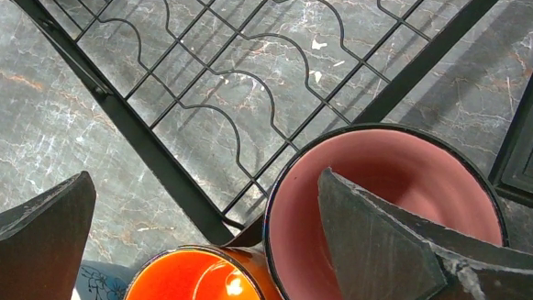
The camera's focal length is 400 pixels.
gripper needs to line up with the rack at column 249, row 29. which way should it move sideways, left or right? right
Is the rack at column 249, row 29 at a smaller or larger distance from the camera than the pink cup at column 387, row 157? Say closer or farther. farther
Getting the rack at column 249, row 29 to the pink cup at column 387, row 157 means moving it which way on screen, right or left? right
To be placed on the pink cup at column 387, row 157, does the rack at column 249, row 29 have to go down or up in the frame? down
